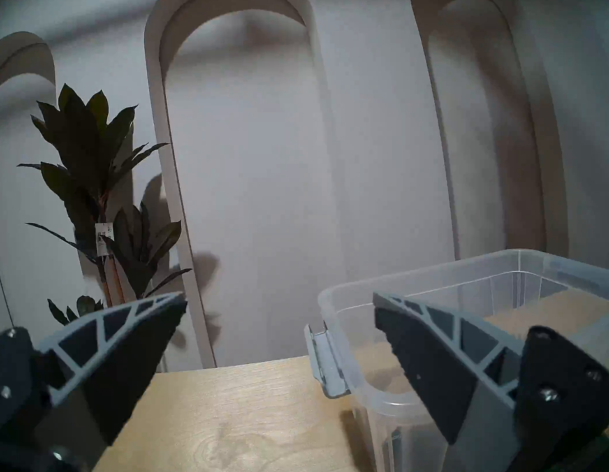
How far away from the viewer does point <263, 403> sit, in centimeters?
About 38.4 cm.
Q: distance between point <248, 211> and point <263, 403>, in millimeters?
About 1143 mm.
